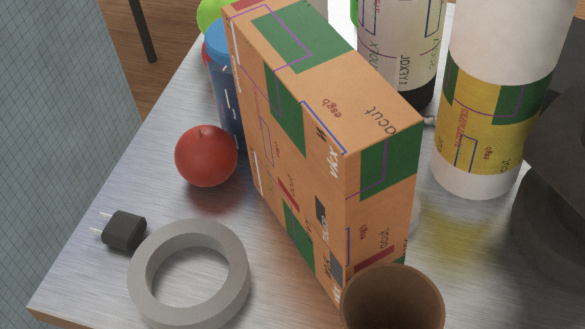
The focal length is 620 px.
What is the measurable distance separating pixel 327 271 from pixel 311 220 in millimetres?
54

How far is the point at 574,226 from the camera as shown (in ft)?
1.756

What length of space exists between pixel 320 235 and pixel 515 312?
0.189 metres

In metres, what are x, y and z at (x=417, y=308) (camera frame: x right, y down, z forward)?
(0.098, 0.113, 0.490)

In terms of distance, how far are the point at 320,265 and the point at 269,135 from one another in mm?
124

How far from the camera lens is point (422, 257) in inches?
22.73

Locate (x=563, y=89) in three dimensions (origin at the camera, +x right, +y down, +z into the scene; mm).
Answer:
(277, -77, 639)

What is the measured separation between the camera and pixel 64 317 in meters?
0.564

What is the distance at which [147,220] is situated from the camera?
0.625 metres

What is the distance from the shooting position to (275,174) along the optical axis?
1.783ft

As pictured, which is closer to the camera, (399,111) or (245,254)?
(399,111)

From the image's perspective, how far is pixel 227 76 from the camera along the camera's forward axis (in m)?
0.583

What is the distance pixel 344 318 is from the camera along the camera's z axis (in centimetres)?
44.9

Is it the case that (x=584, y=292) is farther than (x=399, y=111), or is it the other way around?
(x=584, y=292)

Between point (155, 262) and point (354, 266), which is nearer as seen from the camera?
point (354, 266)

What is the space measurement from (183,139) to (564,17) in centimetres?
35.5

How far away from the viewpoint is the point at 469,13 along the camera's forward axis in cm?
46.8
